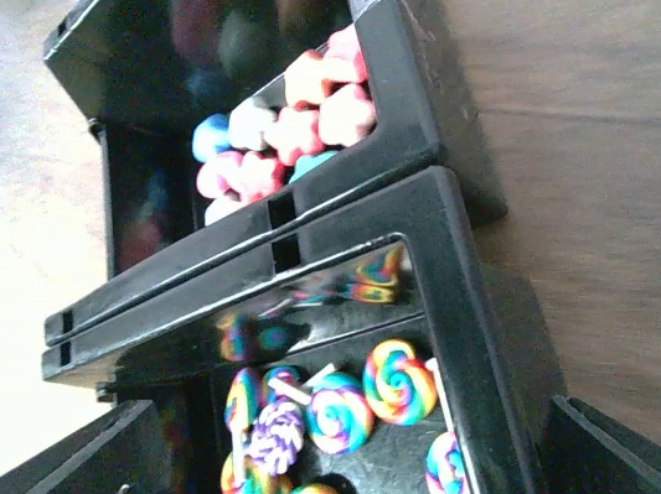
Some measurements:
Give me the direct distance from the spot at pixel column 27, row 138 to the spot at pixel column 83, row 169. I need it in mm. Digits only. 110
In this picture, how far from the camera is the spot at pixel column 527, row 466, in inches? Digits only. 2.6
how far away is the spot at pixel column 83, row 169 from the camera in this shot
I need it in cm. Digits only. 32.6
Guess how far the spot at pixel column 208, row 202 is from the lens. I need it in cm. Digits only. 22.4
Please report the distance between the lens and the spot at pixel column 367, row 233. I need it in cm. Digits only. 8.5
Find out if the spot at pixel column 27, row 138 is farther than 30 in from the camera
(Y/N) N
